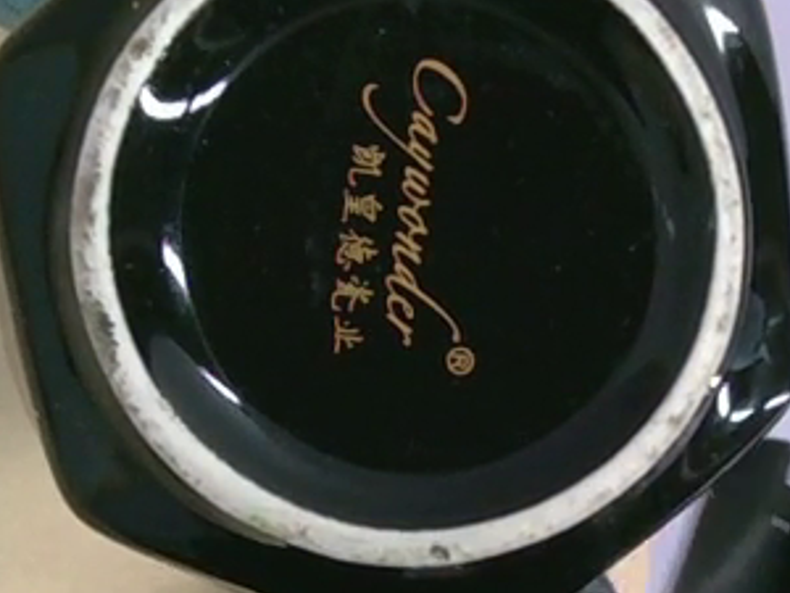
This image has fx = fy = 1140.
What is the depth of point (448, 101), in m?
0.08
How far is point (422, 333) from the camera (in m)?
0.09
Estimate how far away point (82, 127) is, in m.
0.07
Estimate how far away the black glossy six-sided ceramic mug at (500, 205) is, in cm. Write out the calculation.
True size ≈ 5.5 cm
Edges: (5, 267), (783, 170)
Size in the image = √((783 - 5)² + (267 - 170)²) = 784 px
Depth = focal length × true size / size in the image = 1140 × 5.5 / 784 = 8.0 cm
